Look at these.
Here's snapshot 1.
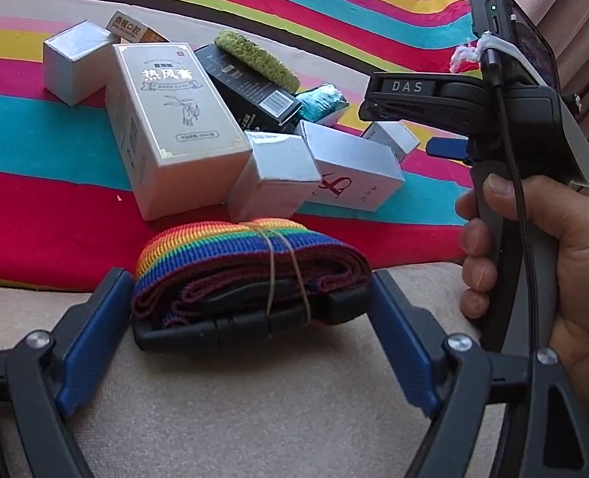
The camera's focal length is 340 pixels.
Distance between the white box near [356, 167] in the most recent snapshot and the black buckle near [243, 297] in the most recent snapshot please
Around 5.5 in.
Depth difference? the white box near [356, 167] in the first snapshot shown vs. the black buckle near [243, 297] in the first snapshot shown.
Around 4.4 in deeper.
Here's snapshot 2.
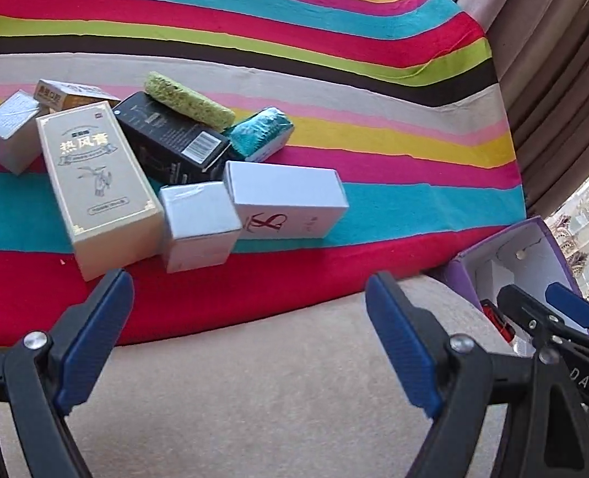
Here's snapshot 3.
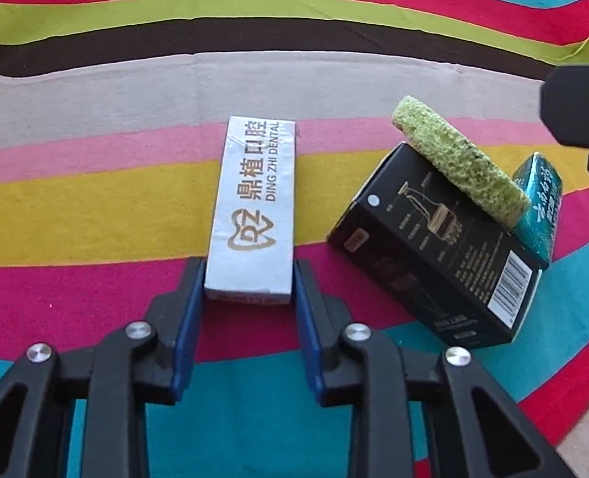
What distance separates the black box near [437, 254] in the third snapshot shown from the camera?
The black box near [437, 254] in the third snapshot shown sits about 4.3 in away.
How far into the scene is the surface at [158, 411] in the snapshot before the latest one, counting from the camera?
Looks like 4.4 in.
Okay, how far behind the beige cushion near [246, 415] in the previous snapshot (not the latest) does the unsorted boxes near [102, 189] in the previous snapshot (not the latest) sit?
The gap is 1.3 in.
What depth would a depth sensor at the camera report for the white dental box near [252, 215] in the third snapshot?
That's 4.9 in.
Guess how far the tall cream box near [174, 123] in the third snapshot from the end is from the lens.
Looks like 5.7 in.
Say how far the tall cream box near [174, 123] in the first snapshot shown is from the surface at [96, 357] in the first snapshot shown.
It comes to 4.4 in.
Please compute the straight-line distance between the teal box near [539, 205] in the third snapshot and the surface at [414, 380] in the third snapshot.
Estimated: 5.2 in.
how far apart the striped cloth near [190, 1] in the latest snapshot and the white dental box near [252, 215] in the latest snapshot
The distance is about 7.5 in.
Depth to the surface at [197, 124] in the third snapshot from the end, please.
6.0 in or so.
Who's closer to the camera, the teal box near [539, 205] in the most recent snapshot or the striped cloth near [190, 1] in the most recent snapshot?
The teal box is nearer.
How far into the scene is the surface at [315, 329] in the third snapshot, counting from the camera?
3.4 in.
